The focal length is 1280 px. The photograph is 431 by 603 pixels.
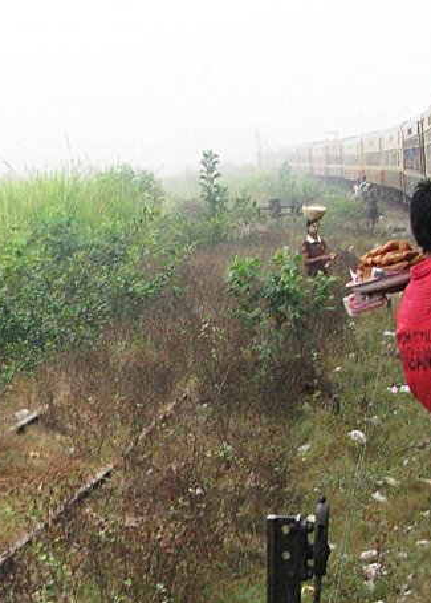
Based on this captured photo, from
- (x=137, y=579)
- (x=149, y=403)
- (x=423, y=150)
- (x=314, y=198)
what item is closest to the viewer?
(x=137, y=579)

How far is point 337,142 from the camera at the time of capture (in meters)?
39.5

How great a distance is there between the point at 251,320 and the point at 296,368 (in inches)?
50.6

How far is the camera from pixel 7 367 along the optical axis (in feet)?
37.3

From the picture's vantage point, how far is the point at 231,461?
7.88m

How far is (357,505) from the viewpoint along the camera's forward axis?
748 cm

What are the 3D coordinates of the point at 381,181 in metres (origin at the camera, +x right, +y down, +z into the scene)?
(3.61, -2.61, 27.95)

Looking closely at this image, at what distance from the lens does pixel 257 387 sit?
33.0ft

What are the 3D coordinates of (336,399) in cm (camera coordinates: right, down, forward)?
(92, 74, 974)

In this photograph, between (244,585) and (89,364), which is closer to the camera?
(244,585)

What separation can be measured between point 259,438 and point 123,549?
2477 mm

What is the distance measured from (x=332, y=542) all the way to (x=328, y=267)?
8.86 meters

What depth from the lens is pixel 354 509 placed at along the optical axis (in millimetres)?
7396

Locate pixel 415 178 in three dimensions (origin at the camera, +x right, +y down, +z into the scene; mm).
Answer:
(3277, -2006, 20989)

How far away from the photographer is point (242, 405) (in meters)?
9.72

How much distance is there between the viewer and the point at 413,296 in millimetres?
4034

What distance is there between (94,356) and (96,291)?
6.99 ft

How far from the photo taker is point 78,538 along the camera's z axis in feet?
21.8

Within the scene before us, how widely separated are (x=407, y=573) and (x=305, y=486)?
5.29ft

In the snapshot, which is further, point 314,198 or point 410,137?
point 314,198

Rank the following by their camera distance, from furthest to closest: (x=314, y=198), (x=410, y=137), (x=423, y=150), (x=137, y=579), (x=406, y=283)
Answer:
(x=314, y=198), (x=410, y=137), (x=423, y=150), (x=137, y=579), (x=406, y=283)

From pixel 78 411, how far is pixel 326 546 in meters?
5.09

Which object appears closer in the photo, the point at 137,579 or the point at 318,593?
the point at 318,593
